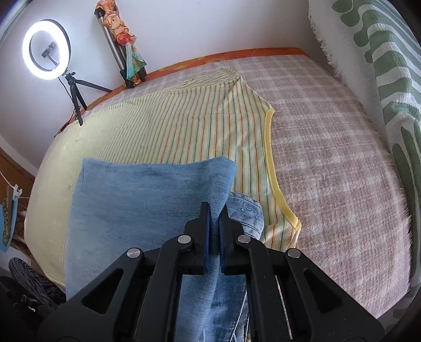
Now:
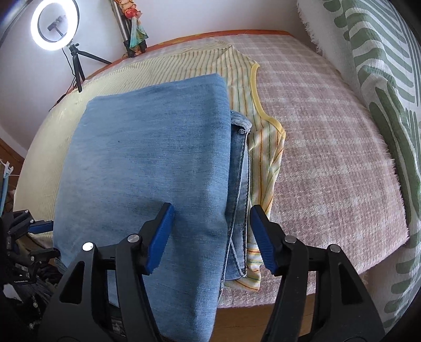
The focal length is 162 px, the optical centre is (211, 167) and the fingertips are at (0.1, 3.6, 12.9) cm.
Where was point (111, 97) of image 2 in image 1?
[105, 166]
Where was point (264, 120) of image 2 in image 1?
[279, 207]
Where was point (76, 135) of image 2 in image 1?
[75, 204]
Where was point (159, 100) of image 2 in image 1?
[156, 189]
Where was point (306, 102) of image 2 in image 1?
[329, 164]
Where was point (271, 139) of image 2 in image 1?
[284, 234]
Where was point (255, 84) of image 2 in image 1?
[270, 142]
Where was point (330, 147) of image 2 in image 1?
[348, 227]
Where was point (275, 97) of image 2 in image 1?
[293, 161]
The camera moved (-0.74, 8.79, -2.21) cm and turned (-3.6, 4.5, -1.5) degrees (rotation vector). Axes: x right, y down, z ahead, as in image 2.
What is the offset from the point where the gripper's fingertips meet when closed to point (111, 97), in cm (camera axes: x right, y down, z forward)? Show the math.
In image 1: (105, 166)
Lens distortion: too large to triangulate
Depth by eye ≈ 19.1 cm
Right of the camera ≈ -14.9 cm
Down from the camera ≈ -10.3 cm
Offset = (right, down, depth) - fingertips = (-14.9, -10.3, 19.1) - (0.1, 3.6, 12.9) = (-15.0, -13.9, 6.2) cm
Between the fingers? no
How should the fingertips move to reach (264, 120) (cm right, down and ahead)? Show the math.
In image 1: (279, 207)
Lens distortion: too large to triangulate
Depth by eye ≈ 17.8 cm
Right of the camera ≈ 6.2 cm
Down from the camera ≈ -5.6 cm
Offset = (right, down, depth) - fingertips = (6.2, -5.6, 17.8) - (0.1, 3.6, 12.9) = (6.1, -9.2, 4.9) cm
Between the fingers? no
